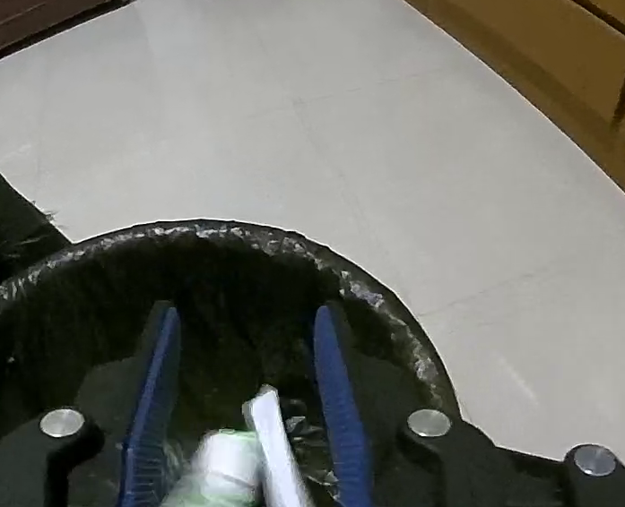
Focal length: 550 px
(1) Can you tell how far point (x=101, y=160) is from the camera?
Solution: 40.8 in
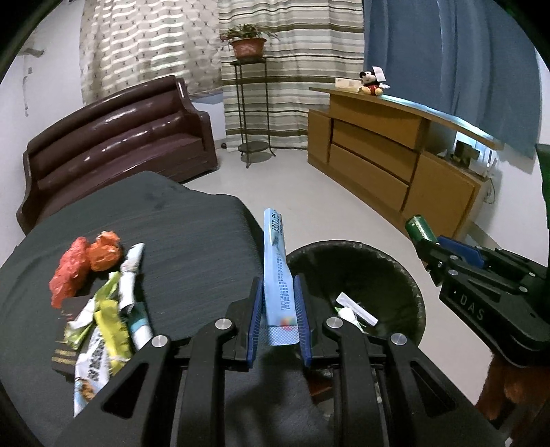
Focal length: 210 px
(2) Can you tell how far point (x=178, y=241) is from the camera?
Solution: 8.2 in
